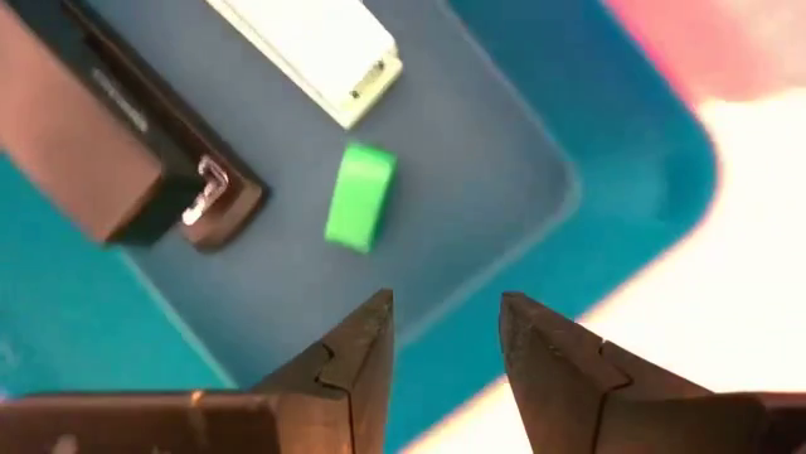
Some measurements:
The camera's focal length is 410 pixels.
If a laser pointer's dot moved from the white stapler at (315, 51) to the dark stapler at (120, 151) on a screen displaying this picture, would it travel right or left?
Left
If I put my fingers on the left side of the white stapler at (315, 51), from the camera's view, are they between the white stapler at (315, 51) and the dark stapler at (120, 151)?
Yes
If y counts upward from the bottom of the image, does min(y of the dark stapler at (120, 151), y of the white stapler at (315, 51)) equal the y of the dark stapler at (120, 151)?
Yes
